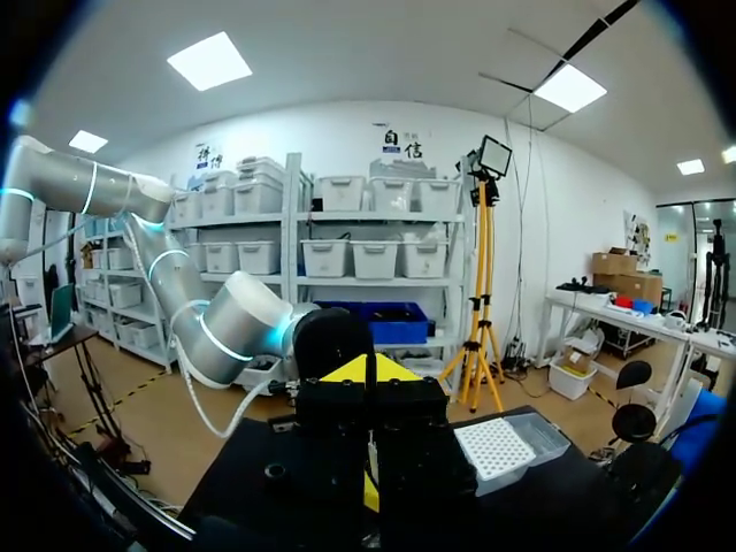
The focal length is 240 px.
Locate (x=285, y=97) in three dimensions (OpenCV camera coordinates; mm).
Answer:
(-843, -1662, 1809)

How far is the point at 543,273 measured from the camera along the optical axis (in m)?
2.134

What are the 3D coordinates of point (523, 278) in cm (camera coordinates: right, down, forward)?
(153.2, 10.1, 212.4)

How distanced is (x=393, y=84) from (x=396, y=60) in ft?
1.101

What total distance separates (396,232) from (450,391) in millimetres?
1314

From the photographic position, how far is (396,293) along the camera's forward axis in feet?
6.830

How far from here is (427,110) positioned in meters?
1.984

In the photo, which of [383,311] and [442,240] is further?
[383,311]

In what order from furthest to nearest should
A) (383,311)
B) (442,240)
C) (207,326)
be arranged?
1. (383,311)
2. (442,240)
3. (207,326)

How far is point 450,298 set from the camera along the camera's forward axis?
1990 mm

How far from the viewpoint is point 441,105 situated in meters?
1.975

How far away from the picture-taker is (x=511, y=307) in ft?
6.950

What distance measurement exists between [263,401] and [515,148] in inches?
130.38

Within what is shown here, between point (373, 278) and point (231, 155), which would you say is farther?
point (231, 155)

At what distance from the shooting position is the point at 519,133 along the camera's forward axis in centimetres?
202.3

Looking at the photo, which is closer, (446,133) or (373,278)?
(373,278)

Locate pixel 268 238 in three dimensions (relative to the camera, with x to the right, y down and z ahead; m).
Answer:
(-0.896, -0.260, 1.942)

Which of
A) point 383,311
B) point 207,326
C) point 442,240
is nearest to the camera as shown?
point 207,326

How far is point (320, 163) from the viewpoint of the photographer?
199.5 centimetres

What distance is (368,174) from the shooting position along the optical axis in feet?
6.602

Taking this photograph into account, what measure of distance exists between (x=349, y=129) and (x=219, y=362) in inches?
87.80

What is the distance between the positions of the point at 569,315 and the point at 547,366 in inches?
25.44

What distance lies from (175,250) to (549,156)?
3.238 m
